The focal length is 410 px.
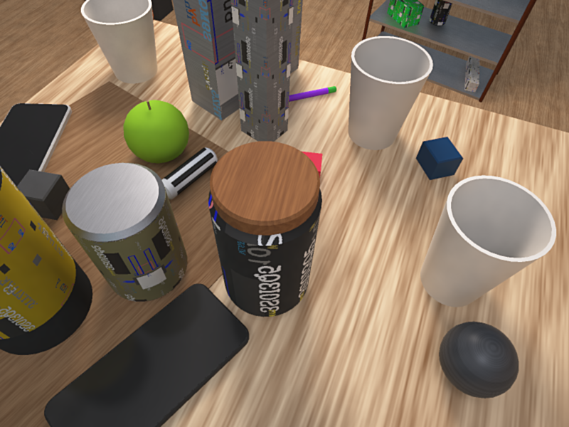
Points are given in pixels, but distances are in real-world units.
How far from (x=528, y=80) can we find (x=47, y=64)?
2030mm

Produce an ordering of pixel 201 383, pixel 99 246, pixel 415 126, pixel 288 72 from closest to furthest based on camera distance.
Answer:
pixel 99 246 < pixel 201 383 < pixel 288 72 < pixel 415 126

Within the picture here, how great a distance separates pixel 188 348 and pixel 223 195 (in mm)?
153

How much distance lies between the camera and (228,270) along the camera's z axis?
0.312 meters

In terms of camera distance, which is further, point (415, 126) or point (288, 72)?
point (415, 126)

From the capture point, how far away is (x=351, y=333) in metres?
0.358

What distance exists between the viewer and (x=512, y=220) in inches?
13.34

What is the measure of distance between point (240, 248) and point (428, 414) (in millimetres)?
204

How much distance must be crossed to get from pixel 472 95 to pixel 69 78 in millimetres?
1540

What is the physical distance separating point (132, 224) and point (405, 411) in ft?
0.836

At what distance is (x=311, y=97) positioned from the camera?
1.792 ft

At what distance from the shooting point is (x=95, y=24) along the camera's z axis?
18.72 inches

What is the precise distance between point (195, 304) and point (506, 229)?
10.90 inches

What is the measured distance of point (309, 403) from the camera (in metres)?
0.324

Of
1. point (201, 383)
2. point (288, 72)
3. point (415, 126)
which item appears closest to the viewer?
point (201, 383)

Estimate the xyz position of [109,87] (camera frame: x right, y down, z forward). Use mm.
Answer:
(-234, -168, 543)

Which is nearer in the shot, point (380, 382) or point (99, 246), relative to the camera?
point (99, 246)

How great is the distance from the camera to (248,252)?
0.269 metres

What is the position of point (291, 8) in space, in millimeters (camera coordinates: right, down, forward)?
(7, -192, 380)

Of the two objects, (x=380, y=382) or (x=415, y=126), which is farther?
(x=415, y=126)

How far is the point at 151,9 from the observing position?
49.9 cm

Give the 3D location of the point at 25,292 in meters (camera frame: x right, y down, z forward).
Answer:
(-0.179, 0.055, 0.282)

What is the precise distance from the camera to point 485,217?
35.5 centimetres
